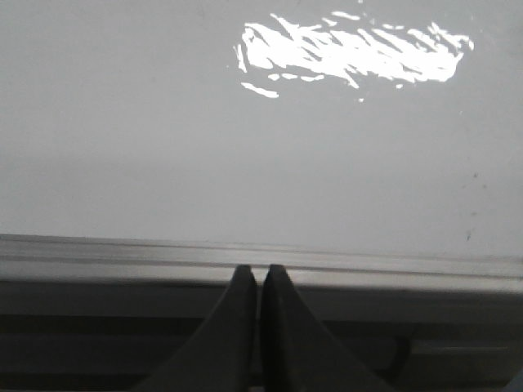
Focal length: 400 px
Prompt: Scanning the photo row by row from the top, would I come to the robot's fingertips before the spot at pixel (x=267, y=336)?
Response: Yes.

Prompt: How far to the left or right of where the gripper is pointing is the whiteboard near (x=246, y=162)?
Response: 7 mm to the left or so.

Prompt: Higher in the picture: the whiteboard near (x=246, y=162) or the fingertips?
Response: In the picture, the whiteboard near (x=246, y=162) appears higher than the fingertips.

